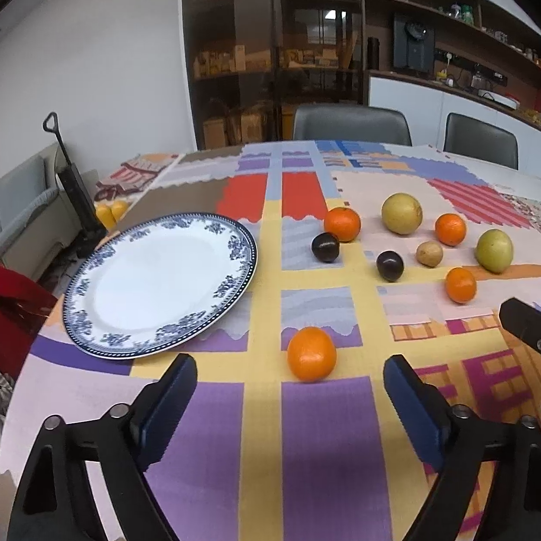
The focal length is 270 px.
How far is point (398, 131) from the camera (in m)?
0.668
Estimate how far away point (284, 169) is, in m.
0.465
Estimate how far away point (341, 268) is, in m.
0.253
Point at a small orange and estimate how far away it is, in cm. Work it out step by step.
Location: (310, 347)
Endpoints: (299, 330), (322, 377)
Apparent size = sqrt((322 - 299)^2 + (377 - 330)^2) = 52 px
True size ≈ 3.4 cm
Distance = focal length * true size / apparent size = 270 * 3.4 / 52 = 17.7 cm
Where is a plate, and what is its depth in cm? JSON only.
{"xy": [164, 279], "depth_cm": 24.5}
